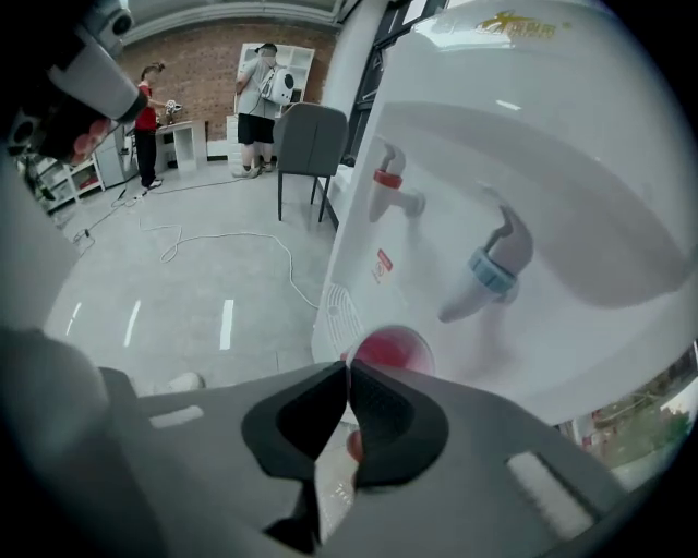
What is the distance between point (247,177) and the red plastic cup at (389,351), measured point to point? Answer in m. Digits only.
2.424

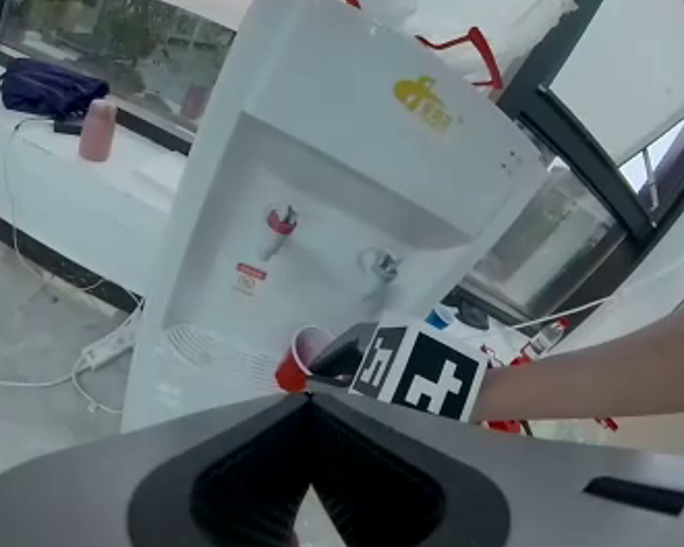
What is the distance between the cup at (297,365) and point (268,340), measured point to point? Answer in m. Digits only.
0.077

